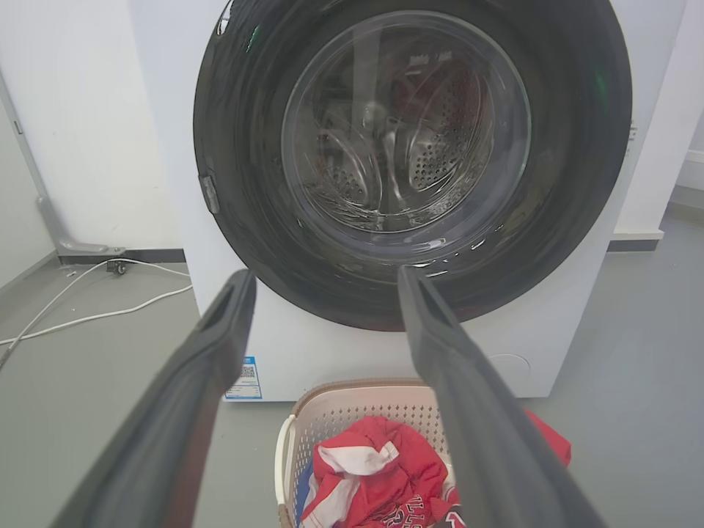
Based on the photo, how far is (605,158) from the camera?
15.90 inches

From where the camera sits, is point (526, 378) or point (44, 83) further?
point (44, 83)

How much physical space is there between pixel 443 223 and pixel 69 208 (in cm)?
117.0

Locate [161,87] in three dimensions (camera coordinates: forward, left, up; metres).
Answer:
(0.393, 0.217, 0.202)

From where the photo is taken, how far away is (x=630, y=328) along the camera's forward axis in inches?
34.55

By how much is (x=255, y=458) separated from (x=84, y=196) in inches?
38.21

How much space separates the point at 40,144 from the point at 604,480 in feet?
5.045

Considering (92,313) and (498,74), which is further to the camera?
(92,313)

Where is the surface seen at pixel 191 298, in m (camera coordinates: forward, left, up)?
(1.020, 0.461, -0.097)

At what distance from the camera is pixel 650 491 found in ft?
1.807

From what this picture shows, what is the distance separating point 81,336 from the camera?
2.896ft

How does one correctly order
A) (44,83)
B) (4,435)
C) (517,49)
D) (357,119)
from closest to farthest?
1. (517,49)
2. (357,119)
3. (4,435)
4. (44,83)

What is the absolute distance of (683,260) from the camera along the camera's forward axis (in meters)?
1.141

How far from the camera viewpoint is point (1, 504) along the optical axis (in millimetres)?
531

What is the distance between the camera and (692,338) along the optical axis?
0.838 meters

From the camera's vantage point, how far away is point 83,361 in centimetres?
80.3

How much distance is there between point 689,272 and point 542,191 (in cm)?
103.1

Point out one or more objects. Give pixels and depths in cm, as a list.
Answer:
- door (243, 146): 41.2 cm
